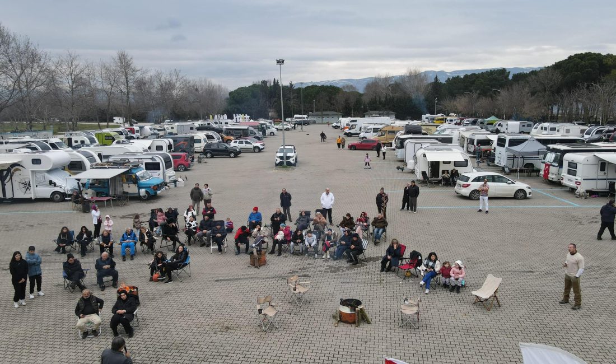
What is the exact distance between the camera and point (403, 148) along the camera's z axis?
3378 centimetres

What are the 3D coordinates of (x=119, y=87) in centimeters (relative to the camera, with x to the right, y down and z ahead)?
(-3128, -1571, 7569)

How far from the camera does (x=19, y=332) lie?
9.27 meters

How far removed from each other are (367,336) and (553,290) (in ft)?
16.6

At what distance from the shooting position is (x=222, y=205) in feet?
66.8

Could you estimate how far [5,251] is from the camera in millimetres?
14422

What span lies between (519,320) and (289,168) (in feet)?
75.9

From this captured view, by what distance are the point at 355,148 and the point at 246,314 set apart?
35.2m

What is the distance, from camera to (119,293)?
927 cm

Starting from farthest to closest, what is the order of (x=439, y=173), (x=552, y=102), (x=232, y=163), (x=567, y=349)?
(x=552, y=102) → (x=232, y=163) → (x=439, y=173) → (x=567, y=349)

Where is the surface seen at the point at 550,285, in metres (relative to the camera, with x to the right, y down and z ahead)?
(5.87, 2.50, 11.06)

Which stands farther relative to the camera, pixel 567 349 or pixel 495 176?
pixel 495 176

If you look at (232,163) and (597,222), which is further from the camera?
(232,163)

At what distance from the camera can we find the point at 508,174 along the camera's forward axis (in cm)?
2766

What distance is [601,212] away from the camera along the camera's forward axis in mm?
14000

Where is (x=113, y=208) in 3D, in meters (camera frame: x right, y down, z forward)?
(-8.59, 1.18, 20.25)

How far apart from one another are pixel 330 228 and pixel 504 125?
41975mm

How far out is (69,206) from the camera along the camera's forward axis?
20547mm

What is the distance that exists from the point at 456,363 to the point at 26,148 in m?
31.8

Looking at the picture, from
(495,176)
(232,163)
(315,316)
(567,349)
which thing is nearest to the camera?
(567,349)

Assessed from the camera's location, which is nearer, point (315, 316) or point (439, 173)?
point (315, 316)

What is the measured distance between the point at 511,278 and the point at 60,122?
7687cm

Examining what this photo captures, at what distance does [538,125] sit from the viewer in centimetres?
4681
